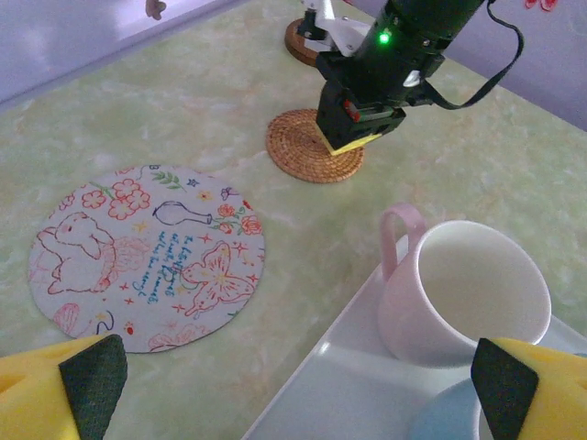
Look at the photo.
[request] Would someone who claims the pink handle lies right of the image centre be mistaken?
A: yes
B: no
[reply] B
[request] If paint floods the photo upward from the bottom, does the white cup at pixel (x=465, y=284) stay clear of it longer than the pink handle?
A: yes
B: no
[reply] B
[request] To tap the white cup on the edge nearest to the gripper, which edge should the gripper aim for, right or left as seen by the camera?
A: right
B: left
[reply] B
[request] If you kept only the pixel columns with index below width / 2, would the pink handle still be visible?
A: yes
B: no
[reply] B
